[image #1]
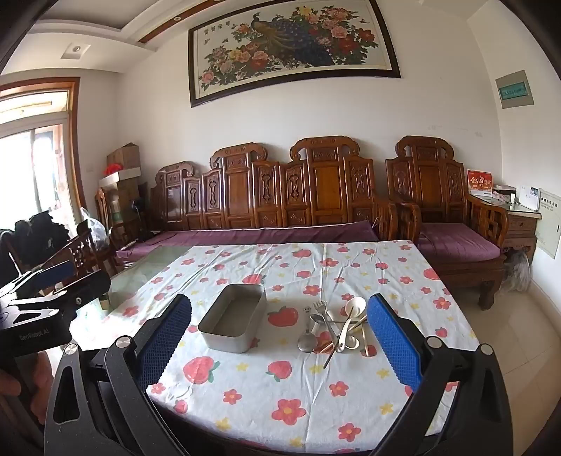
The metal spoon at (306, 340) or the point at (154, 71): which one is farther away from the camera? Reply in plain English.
The point at (154, 71) is more distant.
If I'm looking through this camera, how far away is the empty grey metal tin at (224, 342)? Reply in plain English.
Close to 41.4 cm.
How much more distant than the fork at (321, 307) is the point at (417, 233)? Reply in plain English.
The point at (417, 233) sits 38.4 cm further back.
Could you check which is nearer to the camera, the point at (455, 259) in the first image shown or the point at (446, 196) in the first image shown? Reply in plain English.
I'd say the point at (455, 259) in the first image shown.
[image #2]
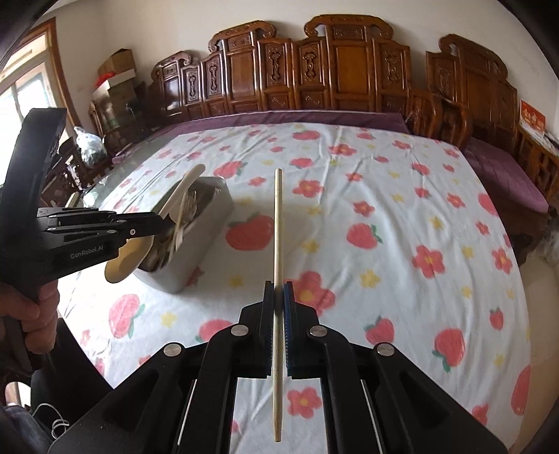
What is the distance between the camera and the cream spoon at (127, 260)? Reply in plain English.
16.4 cm from the camera.
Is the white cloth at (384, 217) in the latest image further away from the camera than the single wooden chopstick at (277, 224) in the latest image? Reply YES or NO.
YES.
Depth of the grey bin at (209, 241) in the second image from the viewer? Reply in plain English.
That's 32.5 cm.
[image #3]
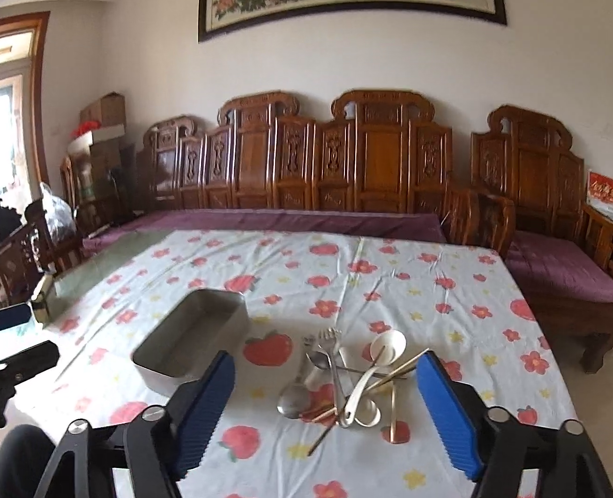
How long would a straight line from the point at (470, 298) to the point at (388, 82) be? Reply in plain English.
My estimate is 122.7 cm.
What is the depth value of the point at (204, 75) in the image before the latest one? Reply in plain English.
119.9 cm from the camera.
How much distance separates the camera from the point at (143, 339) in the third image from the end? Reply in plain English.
Depth: 6.9 cm.
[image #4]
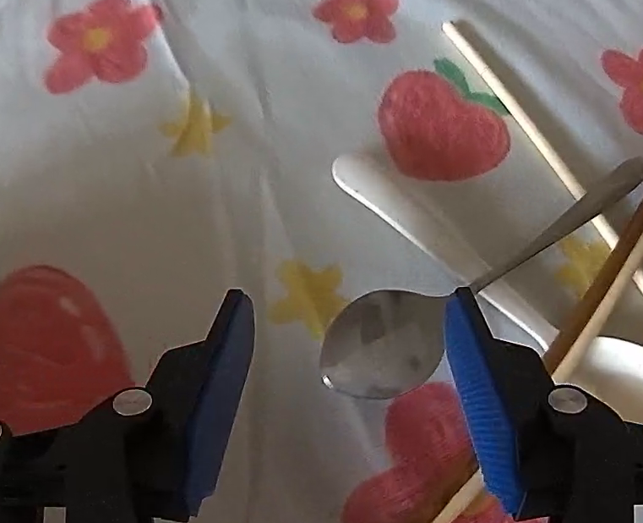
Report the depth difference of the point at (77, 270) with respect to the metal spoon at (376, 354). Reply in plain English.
The gap is 2.8 cm.
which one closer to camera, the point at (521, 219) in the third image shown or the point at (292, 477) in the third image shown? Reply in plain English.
The point at (292, 477) in the third image shown, it seems.
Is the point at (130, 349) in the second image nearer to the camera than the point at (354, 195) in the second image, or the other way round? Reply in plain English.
It's the point at (130, 349) in the second image.
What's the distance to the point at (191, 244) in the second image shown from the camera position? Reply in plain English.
Its depth is about 28.2 cm.
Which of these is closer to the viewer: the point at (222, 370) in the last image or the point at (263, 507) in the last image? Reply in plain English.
The point at (222, 370) in the last image, I think.
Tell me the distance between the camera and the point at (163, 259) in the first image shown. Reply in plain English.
I'd estimate 98.5 cm.
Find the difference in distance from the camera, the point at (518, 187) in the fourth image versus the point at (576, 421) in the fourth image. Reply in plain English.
That's about 9.8 cm.
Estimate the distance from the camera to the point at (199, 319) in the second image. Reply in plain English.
That's 24.5 cm.
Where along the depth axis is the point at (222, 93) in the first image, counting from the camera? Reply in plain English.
151.3 cm or so.
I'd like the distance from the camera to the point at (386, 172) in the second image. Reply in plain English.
I'd say 39.5 cm.
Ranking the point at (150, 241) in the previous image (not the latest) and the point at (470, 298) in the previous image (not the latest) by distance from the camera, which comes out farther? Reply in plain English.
Probably the point at (150, 241) in the previous image (not the latest).
